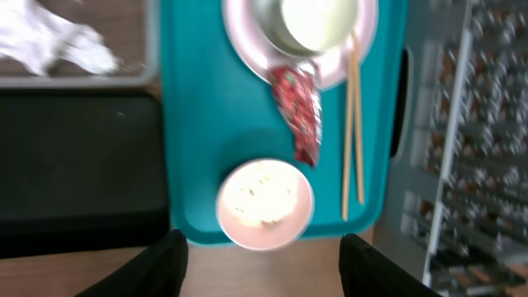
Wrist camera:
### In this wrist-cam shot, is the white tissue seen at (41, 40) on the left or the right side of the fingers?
The white tissue seen at (41, 40)? left.

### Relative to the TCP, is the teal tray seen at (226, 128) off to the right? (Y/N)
N.

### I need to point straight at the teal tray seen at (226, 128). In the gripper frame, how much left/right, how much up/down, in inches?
It's 1.9 in left and 2.2 in down.

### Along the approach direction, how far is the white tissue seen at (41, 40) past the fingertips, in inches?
8.2 in more.

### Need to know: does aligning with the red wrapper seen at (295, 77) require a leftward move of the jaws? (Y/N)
N.

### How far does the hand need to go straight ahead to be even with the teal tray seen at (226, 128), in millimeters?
Approx. 253 mm.

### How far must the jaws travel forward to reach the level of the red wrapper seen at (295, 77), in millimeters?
241 mm or so.

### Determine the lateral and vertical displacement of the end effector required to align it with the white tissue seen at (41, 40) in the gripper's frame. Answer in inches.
It's 8.5 in left and 2.1 in up.

